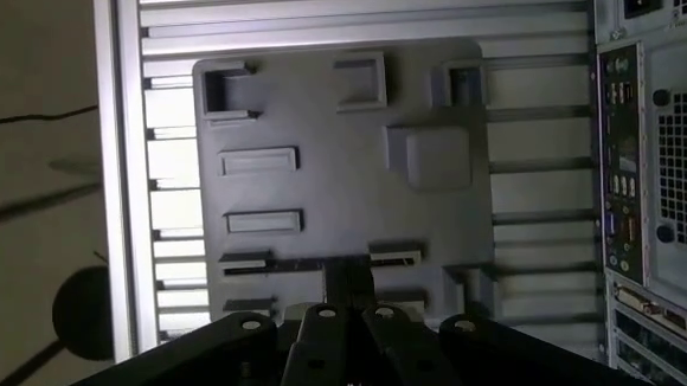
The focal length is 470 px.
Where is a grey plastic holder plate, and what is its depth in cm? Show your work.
Pixel: (338, 153)
Edge pixels: (203, 193), (488, 176)
Size in the image = √((488 - 203)² + (193 - 176)²) = 286 px
True size ≈ 21.4 cm
Depth = focal length · true size / size in the image = 470 · 21.4 / 286 = 35.2 cm
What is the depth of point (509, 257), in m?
0.35
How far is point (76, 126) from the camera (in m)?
1.19
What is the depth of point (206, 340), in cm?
10.3
